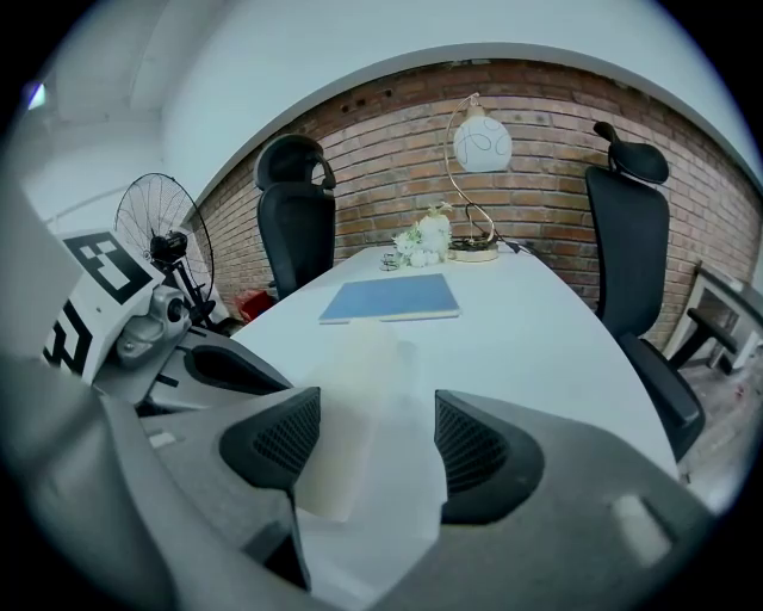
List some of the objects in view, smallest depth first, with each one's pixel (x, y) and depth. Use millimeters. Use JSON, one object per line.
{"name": "blue folder", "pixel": [411, 297], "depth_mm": 289}
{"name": "black office chair", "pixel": [296, 217], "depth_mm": 407}
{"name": "white flower bouquet", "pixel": [427, 242], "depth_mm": 419}
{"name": "red box", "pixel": [252, 303], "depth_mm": 1196}

